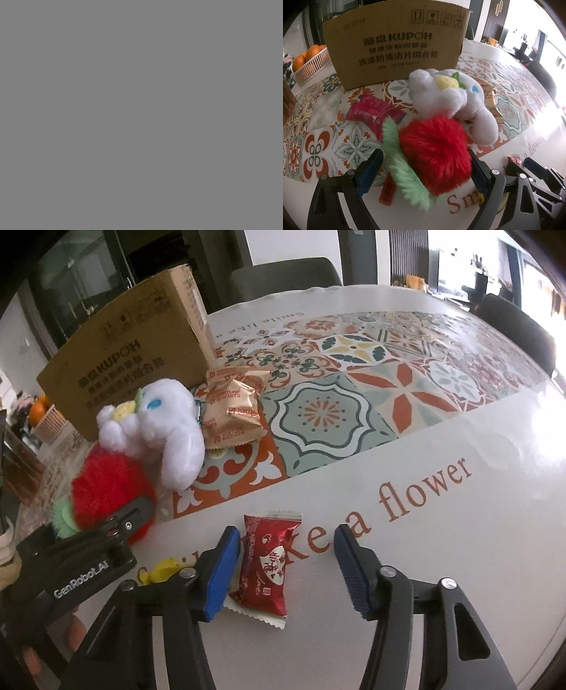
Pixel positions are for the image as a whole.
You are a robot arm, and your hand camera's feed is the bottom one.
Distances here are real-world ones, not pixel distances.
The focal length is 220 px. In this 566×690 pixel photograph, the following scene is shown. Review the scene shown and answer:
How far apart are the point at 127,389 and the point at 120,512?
0.185 m

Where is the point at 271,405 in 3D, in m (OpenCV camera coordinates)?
(-0.014, -0.064, 0.195)

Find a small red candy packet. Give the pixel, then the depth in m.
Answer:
[265,566], 0.106 m

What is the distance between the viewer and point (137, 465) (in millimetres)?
142

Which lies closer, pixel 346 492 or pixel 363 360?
pixel 346 492

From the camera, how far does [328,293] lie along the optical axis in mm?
422

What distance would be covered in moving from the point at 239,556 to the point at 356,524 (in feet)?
0.241

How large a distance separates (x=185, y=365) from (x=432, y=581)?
29.9cm

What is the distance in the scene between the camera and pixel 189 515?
14.8cm

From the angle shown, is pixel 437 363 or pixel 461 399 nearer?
pixel 461 399

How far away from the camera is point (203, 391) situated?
229 millimetres

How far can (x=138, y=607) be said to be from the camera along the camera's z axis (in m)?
0.054

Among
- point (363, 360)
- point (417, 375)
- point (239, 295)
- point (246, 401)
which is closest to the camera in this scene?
point (246, 401)

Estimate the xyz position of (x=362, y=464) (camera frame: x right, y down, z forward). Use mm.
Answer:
(54, -7, 149)

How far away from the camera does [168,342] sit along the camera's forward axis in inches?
6.96

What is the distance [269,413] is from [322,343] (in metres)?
0.148

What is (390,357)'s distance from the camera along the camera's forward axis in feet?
0.709

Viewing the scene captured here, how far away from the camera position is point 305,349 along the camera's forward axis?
243mm
